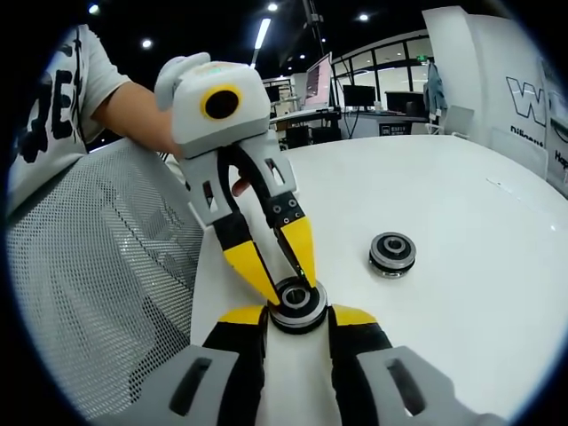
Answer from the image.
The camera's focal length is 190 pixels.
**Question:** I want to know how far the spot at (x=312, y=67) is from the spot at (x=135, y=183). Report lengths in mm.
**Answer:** 879mm

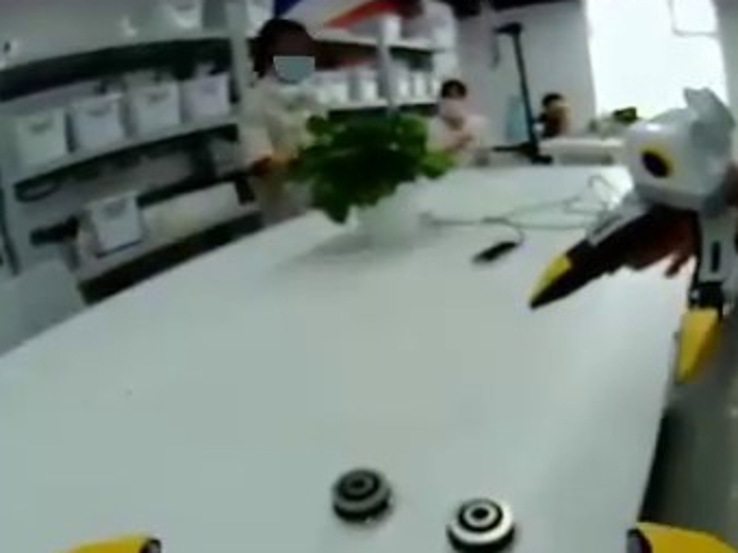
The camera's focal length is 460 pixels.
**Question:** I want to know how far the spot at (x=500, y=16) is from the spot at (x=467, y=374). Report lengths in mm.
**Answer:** 5531mm

